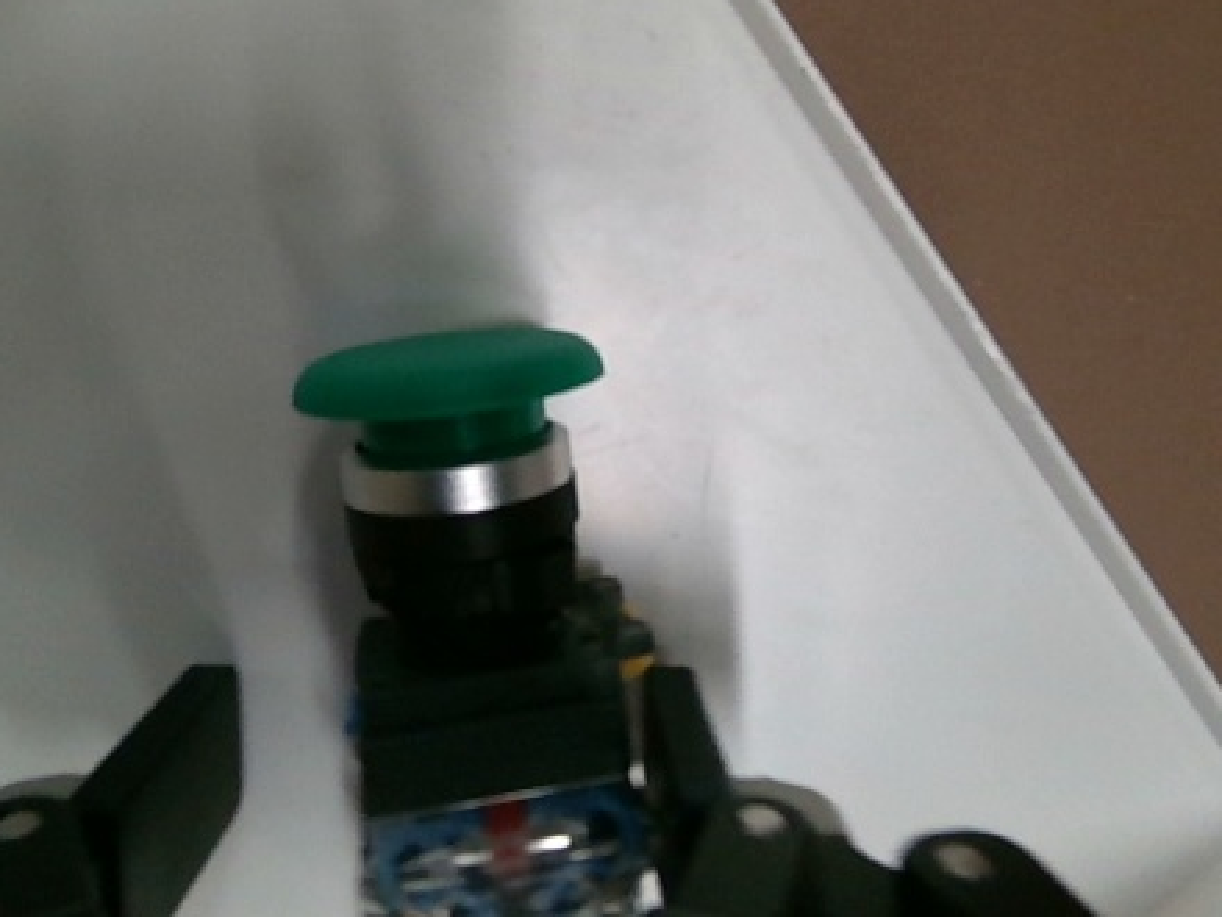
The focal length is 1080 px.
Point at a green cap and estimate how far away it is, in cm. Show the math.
Position in the image: (440, 398)
Endpoints: (309, 416), (593, 380)
Apparent span = √((593 − 309)² + (416 − 380)²) = 286 px
Actual span ≈ 3.4 cm
Depth = focal length × actual span ÷ apparent span = 1080 × 3.4 ÷ 286 = 12.8 cm
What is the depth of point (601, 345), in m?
0.15
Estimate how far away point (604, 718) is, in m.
0.13
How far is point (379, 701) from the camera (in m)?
0.13
